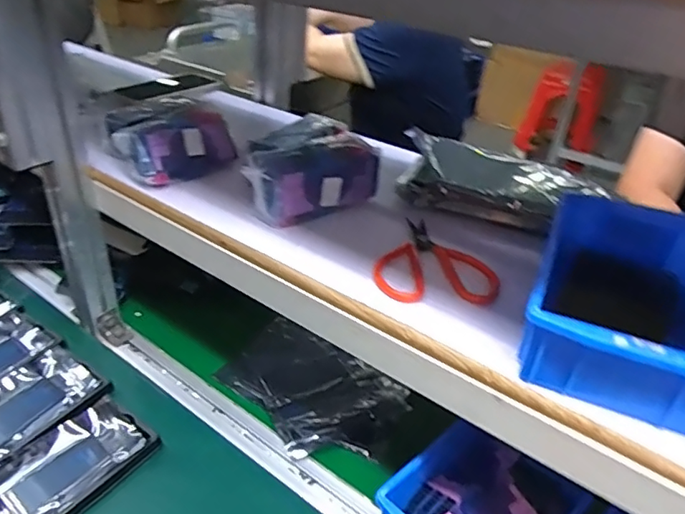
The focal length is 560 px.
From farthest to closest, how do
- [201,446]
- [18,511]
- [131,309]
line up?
[131,309] > [201,446] > [18,511]

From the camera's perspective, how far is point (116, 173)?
2.027 ft

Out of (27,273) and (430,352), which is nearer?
(430,352)

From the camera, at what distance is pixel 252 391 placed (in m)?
0.66

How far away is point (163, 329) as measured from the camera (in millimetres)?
782

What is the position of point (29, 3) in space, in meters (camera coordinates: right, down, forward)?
(-0.283, -0.229, 0.489)

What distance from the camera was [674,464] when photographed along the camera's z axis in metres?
0.36

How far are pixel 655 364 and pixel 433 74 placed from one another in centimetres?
107.9

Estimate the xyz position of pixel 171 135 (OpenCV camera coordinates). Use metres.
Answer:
(-0.181, -0.128, 0.585)

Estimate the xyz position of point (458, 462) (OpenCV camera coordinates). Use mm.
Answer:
(116, 207, 580)

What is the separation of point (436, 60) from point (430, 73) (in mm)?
30

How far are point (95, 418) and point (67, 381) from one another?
7.4 centimetres

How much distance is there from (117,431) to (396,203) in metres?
0.38

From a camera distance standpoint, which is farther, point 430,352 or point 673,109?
point 673,109

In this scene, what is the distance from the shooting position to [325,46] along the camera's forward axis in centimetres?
120.7

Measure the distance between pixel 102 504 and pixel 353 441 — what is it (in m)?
0.26

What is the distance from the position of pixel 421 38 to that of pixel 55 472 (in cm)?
107.3

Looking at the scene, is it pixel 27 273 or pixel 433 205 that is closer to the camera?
pixel 433 205

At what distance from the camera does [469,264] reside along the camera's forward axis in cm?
50.2

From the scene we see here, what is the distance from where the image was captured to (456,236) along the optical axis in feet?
1.91

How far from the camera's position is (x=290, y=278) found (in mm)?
490

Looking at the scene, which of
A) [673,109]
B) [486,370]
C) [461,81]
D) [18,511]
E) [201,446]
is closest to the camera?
[486,370]

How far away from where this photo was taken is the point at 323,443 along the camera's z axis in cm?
60.3
